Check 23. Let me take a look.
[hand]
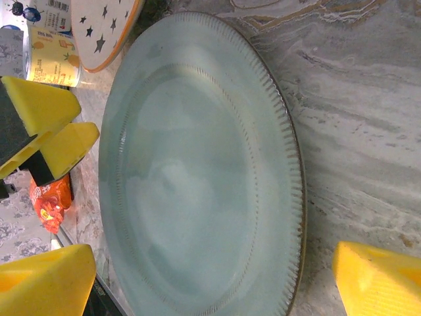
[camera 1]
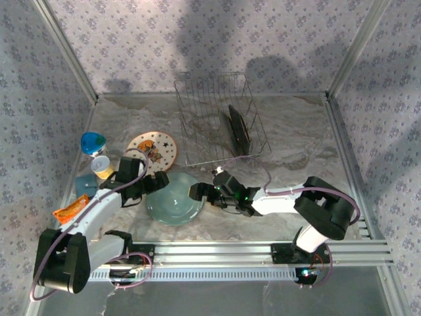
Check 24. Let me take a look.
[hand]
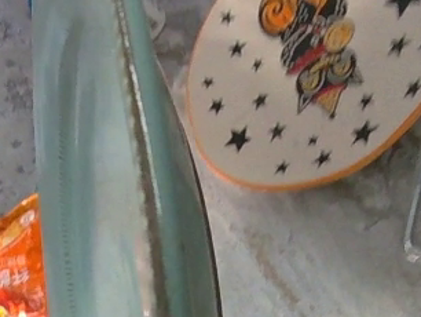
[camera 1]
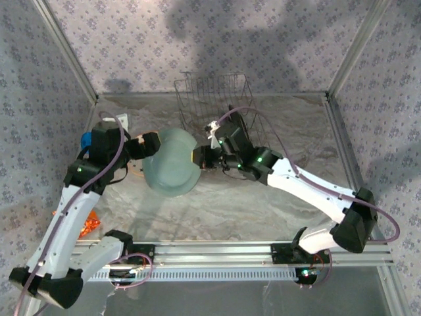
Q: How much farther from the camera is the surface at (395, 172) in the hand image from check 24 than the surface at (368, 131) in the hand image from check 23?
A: 251 mm
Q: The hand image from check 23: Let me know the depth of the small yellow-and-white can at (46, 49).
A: about 340 mm
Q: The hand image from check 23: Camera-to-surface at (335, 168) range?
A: about 107 mm
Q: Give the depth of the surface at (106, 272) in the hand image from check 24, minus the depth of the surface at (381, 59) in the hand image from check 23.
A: 61 mm
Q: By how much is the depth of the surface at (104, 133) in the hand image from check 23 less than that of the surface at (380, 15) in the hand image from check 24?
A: 131 mm
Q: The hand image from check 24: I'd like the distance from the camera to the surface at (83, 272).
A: about 169 mm
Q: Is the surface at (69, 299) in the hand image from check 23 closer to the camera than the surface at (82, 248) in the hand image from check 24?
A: yep
